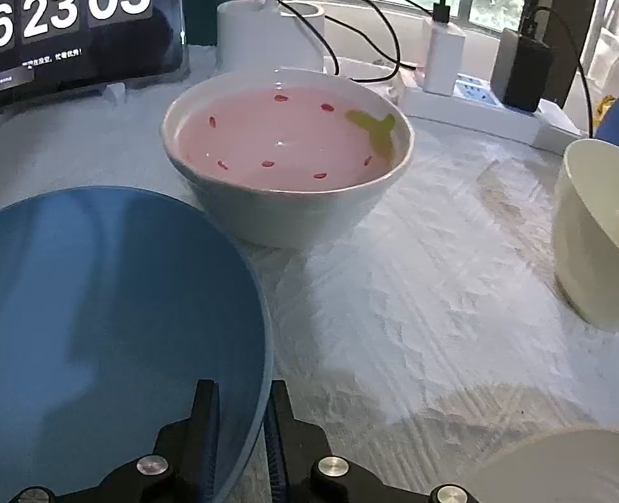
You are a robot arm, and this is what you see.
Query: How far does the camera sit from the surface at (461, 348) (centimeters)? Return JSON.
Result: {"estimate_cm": 16.8}
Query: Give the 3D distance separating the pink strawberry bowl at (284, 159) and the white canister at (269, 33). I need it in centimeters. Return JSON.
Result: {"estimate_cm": 13.2}
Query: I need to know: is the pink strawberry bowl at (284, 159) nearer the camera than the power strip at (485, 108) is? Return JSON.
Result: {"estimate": true}
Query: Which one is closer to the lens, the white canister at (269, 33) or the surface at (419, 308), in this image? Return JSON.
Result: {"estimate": "surface at (419, 308)"}
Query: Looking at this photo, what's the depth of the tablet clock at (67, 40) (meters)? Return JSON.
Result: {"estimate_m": 0.259}
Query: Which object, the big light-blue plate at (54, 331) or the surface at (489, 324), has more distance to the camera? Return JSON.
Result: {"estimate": "surface at (489, 324)"}
